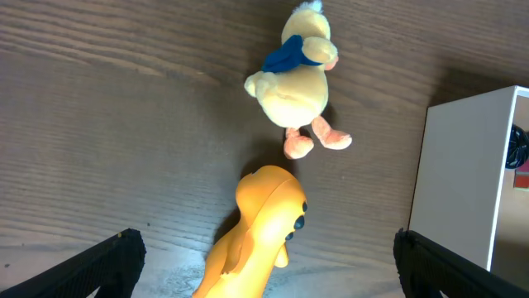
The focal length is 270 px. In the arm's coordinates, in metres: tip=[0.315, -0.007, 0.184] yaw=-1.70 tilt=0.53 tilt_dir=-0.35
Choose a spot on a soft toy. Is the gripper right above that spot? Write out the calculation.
Soft toy: at (289, 88)
Where the gripper would land: (244, 196)
Gap right in the picture ~ 0.037 m
Gap up in the picture ~ 0.096 m
Picture right, in the arm's axes = (cos(yaw), sin(yaw)) = (cos(-1.70), sin(-1.70)) = (-0.129, -0.992)
Picture up, in the arm's axes = (-sin(yaw), cos(yaw)) = (0.992, -0.129)
Move = gap right * picture right + gap up * picture up = 0.037 * (-0.129, -0.992) + 0.096 * (0.992, -0.129) = (0.090, -0.049) m
Goal = tip + move = (0.315, -0.007) + (0.090, -0.049) = (0.405, -0.056) m
Distance to move = sqrt(0.090**2 + (-0.049)**2) = 0.102 m
Lined up (within 0.02 m)? 0.102 >= 0.02, so no
